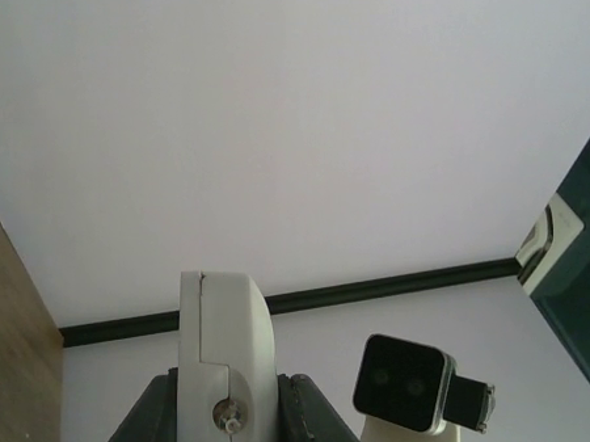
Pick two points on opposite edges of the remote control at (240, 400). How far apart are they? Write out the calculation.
Actual size ≈ 1.6 cm
Opposite edges: (177, 400), (277, 400)
Size in the image = 277 - 177 = 100 px
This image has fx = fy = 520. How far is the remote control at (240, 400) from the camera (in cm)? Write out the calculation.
Distance from the camera = focal length × actual size / size in the image = 520 × 1.6 / 100 = 8.3 cm
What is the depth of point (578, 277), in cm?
276.1
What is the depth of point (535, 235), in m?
2.632
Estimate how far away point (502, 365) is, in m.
0.950
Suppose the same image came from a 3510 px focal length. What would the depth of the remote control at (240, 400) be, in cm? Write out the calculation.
Distance from the camera = focal length × actual size / size in the image = 3510 × 1.6 / 100 = 56.2 cm
